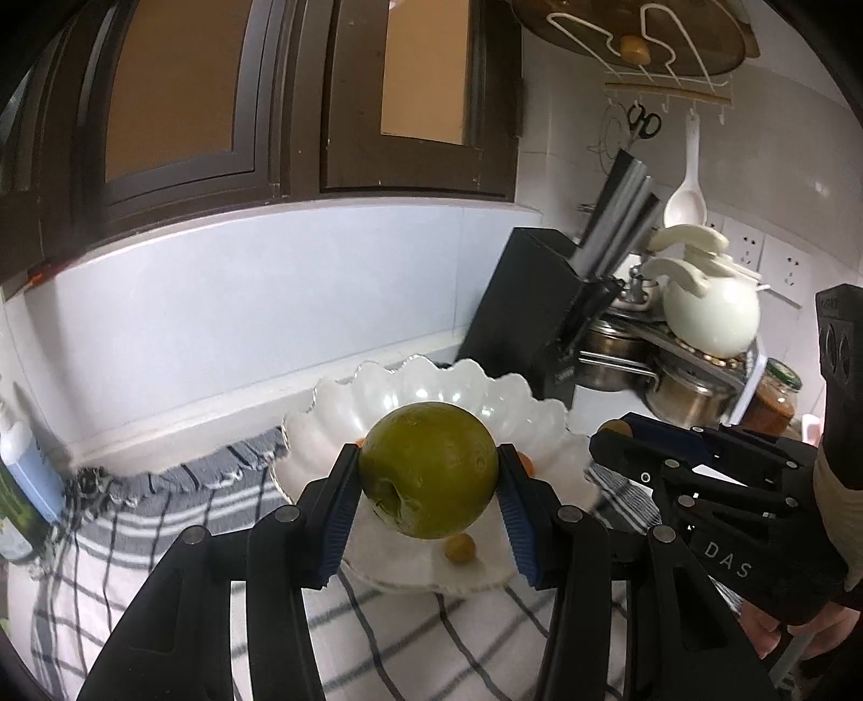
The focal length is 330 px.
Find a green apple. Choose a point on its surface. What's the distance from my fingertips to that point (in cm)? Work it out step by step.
Where the fingertips would meet: at (427, 452), depth ≈ 13.1 cm
Green apple: at (430, 458), depth ≈ 9.4 cm
Ahead = object depth - fingertip depth = 9.4 - 13.1 = -3.7 cm
Right of the fingertips ≈ 0.1 cm
Down from the fingertips ≈ -0.8 cm
Straight-line distance = sqrt(ahead^2 + right^2 + down^2) = sqrt((-3.7)^2 + 0.1^2 + (-0.8)^2) = 3.8 cm
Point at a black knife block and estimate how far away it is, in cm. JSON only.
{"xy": [526, 310], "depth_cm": 35.4}
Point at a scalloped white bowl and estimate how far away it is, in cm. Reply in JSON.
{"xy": [391, 561], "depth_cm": 22.7}
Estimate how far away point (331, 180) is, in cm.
35.3
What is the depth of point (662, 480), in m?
0.101
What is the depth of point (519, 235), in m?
0.332
